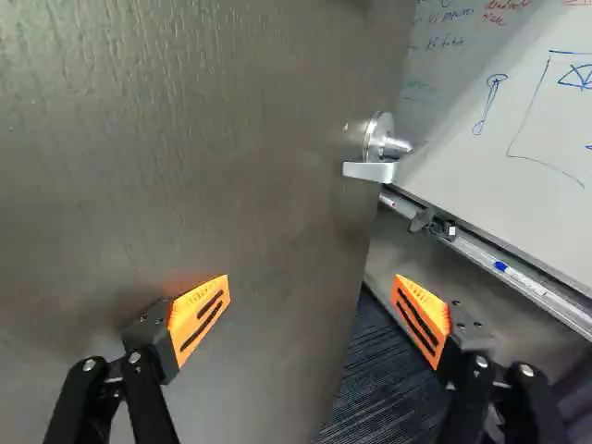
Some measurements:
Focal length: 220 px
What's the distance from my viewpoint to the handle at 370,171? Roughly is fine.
26 cm

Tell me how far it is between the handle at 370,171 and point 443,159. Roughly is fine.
61 cm

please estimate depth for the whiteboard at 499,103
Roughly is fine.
54 cm

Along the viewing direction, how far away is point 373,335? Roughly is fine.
114 cm

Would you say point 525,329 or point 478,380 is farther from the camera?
point 525,329

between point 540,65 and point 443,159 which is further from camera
point 443,159

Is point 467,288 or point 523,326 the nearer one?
point 523,326

